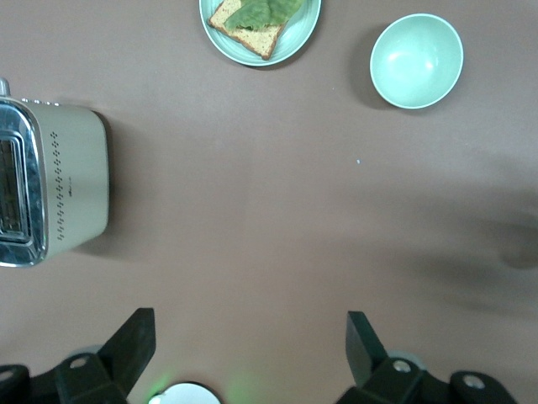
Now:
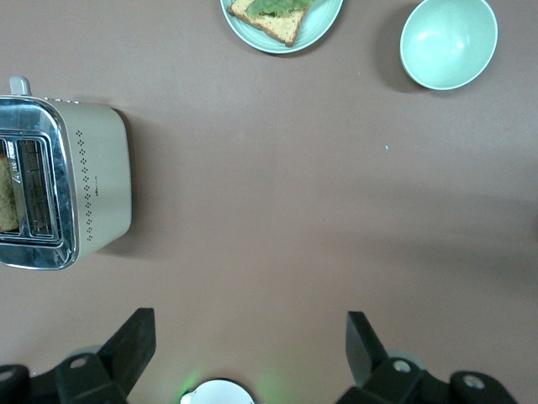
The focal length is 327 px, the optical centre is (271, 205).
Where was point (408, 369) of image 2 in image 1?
on the gripper
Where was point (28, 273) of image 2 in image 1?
[4, 268]
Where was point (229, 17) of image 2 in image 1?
[208, 29]
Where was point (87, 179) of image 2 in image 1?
[60, 180]
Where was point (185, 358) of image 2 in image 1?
[156, 360]
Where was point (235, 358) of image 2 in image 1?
[205, 362]
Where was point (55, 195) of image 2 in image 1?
[27, 194]
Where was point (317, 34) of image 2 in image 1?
[293, 48]
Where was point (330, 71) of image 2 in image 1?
[305, 85]
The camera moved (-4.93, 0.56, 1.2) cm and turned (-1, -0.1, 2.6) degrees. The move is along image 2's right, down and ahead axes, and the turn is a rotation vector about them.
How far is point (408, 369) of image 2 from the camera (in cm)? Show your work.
Same point in image 1: it moves with the camera, so can't triangulate
Depth ≈ 10.2 cm
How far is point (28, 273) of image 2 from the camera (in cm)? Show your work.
Same point in image 1: (4, 268)
Lens distortion: small
With the camera's turn undone = (4, 268) rotated by (1, 0.1, -2.6) degrees = (9, 274)
Parallax in x = 9 - 28 = -19 px
Pixels from centre = 9 - 271 = -262 px
Depth = (focal length × move right - pixels from centre × move ahead) / parallax = (327 × (-4.93) - (-262) × 1.2) / (-19) = (-1612.11 - (-314.4)) / (-19) = -1297.71 / (-19) = 68.3 cm
